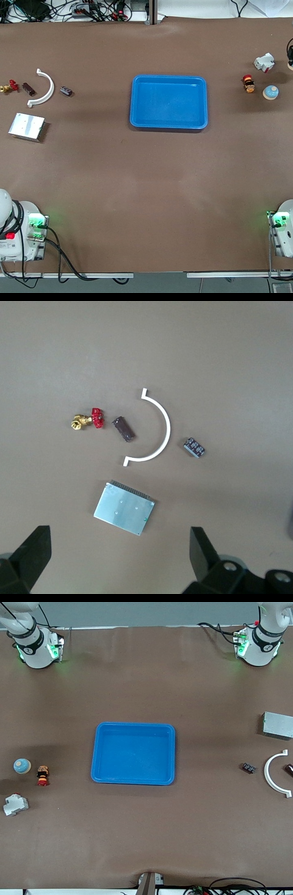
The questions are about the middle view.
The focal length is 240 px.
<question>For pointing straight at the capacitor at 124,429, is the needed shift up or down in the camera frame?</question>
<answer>Up</answer>
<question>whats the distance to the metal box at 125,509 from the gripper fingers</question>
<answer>Approximately 44.1 centimeters</answer>
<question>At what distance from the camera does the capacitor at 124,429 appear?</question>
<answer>Approximately 58.3 centimeters</answer>
